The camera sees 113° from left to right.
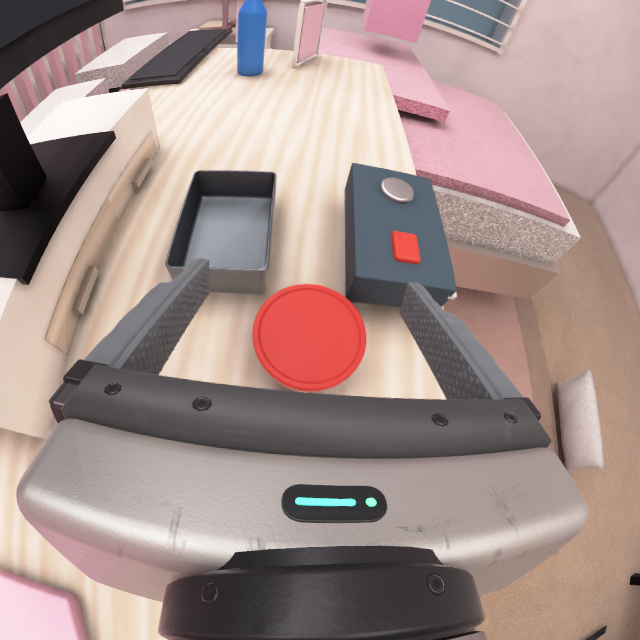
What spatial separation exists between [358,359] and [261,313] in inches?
3.82

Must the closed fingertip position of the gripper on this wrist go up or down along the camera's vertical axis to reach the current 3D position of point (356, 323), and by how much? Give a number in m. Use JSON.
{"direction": "down", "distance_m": 0.025}

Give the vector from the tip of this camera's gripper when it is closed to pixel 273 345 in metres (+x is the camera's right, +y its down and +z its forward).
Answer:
(-0.033, 0.044, 0.075)

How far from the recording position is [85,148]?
10.93 inches

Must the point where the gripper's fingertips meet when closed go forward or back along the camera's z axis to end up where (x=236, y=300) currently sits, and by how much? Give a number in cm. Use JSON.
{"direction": "forward", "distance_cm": 14.9}

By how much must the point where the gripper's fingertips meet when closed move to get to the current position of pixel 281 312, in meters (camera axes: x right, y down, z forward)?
(-0.028, 0.015, 0.090)

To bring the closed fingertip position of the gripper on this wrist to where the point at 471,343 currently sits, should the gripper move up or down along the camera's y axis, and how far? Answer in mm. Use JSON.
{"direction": "down", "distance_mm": 32}

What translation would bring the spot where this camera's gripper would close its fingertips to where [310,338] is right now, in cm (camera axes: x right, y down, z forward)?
(-0.1, 3.8, 8.3)

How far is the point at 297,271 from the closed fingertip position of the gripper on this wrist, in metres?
0.181

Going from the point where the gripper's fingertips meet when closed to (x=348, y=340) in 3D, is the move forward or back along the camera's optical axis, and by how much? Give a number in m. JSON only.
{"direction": "forward", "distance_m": 0.088}

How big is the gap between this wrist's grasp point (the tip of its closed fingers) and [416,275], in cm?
15.0

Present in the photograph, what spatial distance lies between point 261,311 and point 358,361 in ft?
0.324

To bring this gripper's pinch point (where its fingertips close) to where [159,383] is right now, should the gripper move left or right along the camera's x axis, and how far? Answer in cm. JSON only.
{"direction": "left", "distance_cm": 3.2}

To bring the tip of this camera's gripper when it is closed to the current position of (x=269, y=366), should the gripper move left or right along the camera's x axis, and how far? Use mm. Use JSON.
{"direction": "left", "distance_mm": 35}

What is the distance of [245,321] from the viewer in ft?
1.136

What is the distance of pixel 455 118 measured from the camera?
1.010 meters

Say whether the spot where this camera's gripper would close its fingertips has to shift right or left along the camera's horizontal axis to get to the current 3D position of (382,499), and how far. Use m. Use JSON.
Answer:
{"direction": "right", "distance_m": 0.019}

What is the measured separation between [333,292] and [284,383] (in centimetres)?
10.1

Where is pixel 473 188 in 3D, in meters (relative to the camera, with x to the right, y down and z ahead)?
(0.450, -0.385, 0.823)

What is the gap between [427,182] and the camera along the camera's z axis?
0.386 metres
